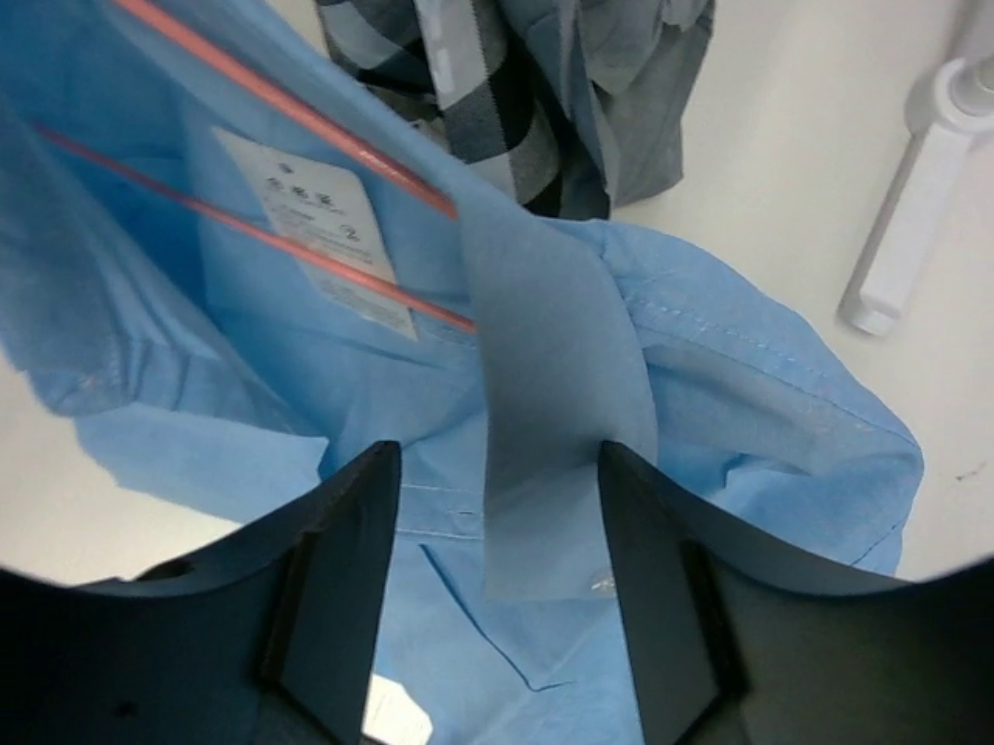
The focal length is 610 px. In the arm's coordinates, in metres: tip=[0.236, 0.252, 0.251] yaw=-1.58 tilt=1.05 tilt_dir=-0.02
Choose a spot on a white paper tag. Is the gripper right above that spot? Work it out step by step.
White paper tag: pixel (395, 720)
Spot straight below the gripper: (495, 459)
Offset right in the image ≈ -0.060 m
Offset up in the image ≈ -0.142 m
Image right, in the arm's axes = (cos(yaw), sin(yaw)) = (cos(-1.58), sin(-1.58)) = (-0.009, -1.000)
Image up, in the arm's axes = (-sin(yaw), cos(yaw)) = (1.000, -0.009)
Move = offset right × image right + offset up × image up = -0.060 × (-0.009, -1.000) + (-0.142) × (1.000, -0.009) = (-0.141, 0.061) m
New position = tip + move = (0.236, 0.252) + (-0.141, 0.061) = (0.095, 0.313) m
Length of the move = √((-0.141)² + 0.061²) = 0.154 m
Lined up (within 0.02 m)? 0.154 ≥ 0.02, so no
